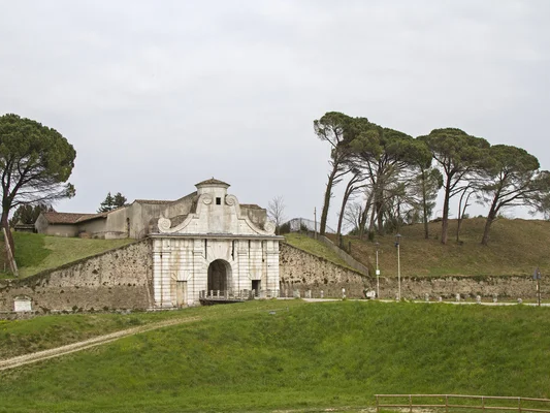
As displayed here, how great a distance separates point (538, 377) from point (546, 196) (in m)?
43.9

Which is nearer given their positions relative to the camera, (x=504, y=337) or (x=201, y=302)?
(x=504, y=337)

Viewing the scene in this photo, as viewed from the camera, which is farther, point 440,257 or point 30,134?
point 440,257

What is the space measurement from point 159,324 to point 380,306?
1072 centimetres

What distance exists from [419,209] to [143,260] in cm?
2605

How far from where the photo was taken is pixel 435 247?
6614cm

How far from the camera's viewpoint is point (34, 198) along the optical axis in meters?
57.3

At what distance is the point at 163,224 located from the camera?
5050cm

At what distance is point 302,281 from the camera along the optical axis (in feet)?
181

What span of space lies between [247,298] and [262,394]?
64.5 feet

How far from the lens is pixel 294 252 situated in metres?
55.4

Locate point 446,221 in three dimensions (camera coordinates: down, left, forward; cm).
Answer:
(129, -1481, 6703)

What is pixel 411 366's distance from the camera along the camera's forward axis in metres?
29.2

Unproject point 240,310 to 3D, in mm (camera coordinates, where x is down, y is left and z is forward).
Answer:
(5393, 1771, 40167)

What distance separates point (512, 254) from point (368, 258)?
15099mm

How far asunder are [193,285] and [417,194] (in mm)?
22364

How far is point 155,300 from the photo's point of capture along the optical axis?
4990cm

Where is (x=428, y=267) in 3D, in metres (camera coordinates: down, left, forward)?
(4.80, -12.02, 60.61)

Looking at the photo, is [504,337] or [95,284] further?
[95,284]

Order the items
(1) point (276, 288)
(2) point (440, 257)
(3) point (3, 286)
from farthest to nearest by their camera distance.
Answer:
1. (2) point (440, 257)
2. (1) point (276, 288)
3. (3) point (3, 286)

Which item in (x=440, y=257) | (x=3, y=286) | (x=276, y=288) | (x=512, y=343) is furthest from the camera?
(x=440, y=257)

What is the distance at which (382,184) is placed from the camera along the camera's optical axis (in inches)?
2524

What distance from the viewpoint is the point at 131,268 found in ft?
163
